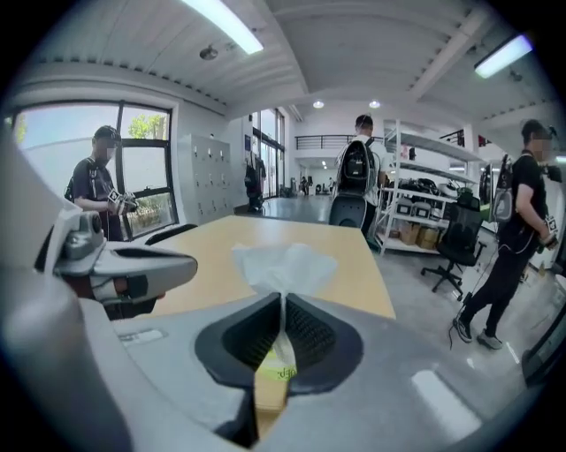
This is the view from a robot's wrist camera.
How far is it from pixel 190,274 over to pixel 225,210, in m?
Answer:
2.439
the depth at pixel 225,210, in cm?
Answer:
231.9
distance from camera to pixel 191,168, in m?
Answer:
1.526
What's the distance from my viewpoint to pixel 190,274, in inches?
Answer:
4.6
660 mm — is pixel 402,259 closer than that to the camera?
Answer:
No.
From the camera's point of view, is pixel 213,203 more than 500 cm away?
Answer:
No.
